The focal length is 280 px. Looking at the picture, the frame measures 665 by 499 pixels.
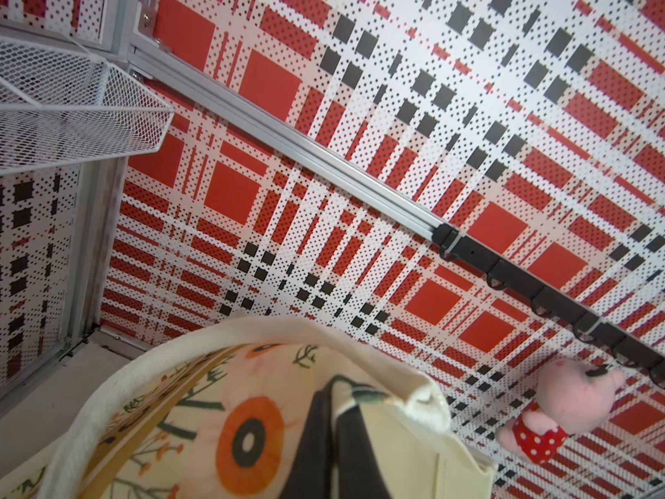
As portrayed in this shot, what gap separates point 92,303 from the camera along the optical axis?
1.611 feet

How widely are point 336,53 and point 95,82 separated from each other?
0.264 m

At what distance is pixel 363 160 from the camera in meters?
0.383

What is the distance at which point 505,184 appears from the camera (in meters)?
0.383

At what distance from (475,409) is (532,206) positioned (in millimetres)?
414

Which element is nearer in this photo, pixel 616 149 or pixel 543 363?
pixel 616 149

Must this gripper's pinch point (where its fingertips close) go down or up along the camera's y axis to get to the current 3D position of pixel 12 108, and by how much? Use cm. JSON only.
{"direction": "up", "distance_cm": 12.7}

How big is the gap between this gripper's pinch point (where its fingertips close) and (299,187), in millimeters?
341

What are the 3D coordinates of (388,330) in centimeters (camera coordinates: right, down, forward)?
(10.2, 13.8, 51.1)

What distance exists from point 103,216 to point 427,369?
0.599m

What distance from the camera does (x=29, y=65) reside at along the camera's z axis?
0.230m

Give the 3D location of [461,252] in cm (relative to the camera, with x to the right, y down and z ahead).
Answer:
(17.9, 0.4, 38.8)

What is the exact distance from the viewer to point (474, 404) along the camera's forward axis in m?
0.578

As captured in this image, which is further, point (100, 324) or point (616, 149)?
point (100, 324)

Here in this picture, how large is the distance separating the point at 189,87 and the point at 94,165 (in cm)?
16.7

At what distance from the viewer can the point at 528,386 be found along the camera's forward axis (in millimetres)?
544

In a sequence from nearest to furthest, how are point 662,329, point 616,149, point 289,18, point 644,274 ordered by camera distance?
point 289,18
point 616,149
point 644,274
point 662,329

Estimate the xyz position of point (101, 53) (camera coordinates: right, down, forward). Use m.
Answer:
(-0.251, -0.199, 0.301)

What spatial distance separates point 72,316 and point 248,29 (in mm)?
513

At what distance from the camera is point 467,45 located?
0.322 m

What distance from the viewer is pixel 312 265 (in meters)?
0.463

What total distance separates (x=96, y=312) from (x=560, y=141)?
0.779 meters

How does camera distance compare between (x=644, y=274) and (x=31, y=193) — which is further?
(x=644, y=274)

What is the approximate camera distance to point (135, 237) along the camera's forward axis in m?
0.453

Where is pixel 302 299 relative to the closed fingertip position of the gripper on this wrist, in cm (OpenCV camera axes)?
(-5.3, 3.2, 39.9)

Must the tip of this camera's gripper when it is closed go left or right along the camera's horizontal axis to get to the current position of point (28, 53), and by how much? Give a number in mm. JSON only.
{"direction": "left", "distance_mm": 247}

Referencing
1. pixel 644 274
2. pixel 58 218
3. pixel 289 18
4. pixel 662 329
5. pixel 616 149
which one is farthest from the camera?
pixel 662 329
